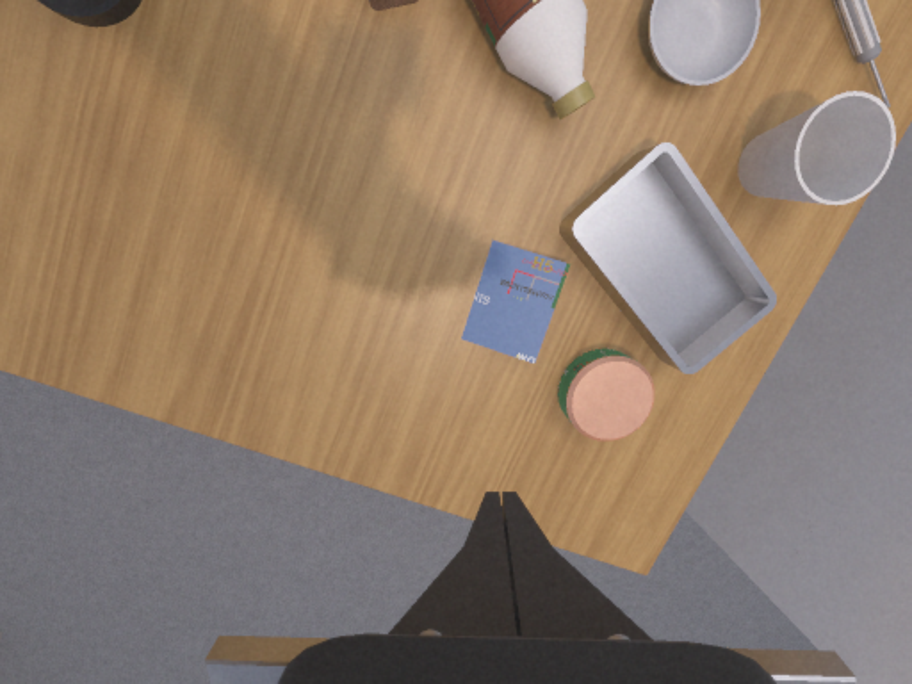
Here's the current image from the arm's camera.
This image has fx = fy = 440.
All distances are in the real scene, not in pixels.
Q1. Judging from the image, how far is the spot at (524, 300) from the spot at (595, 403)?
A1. ~12 cm

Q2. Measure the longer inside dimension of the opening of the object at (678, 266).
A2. ~17 cm

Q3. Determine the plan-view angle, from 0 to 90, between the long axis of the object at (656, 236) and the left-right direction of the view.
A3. ~48°

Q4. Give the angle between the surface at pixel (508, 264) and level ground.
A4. ~14°

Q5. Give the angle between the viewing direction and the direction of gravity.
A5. ~15°

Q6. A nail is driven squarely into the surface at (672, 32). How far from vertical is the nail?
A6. ~1°

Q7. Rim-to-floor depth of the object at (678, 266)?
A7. ~3 cm

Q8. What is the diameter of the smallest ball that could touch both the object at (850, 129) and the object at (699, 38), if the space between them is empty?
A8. ~6 cm

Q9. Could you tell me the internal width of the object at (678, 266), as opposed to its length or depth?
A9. ~9 cm

